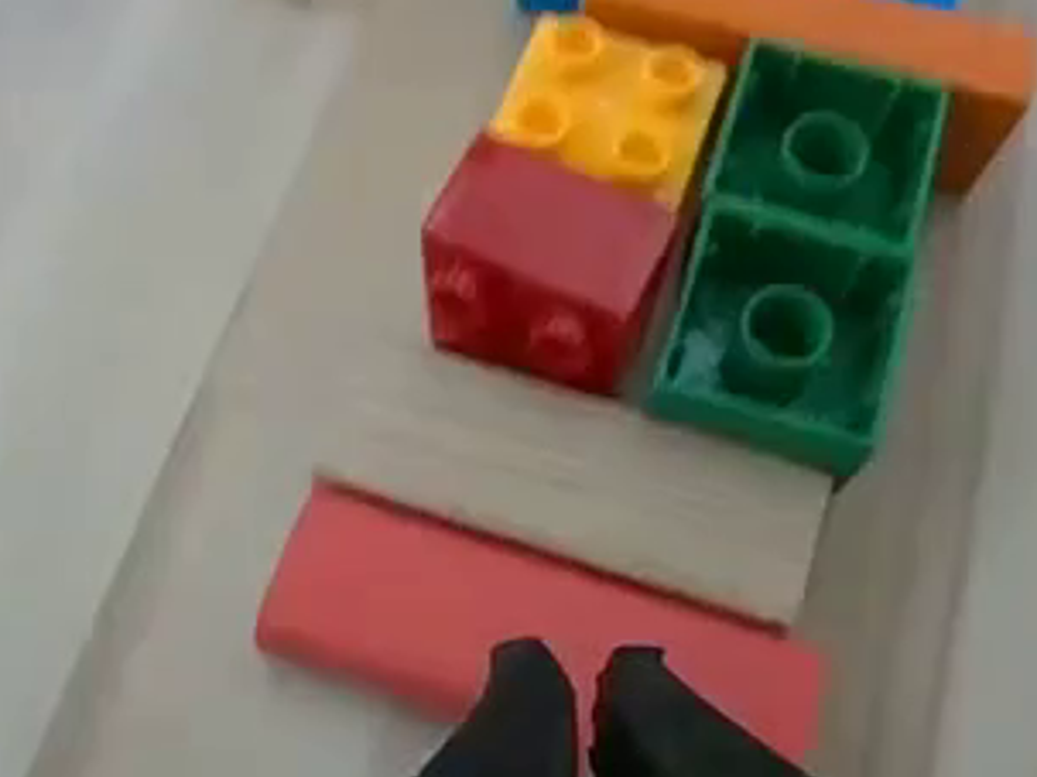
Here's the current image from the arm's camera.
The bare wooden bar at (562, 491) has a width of 2 centimetres.
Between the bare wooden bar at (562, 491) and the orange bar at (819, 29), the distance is 9 centimetres.
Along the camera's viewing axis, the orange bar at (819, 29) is 17 centimetres out.
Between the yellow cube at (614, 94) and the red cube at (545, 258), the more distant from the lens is the yellow cube.
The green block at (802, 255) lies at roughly 16 centimetres from the camera.
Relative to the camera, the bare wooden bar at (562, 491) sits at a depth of 16 centimetres.
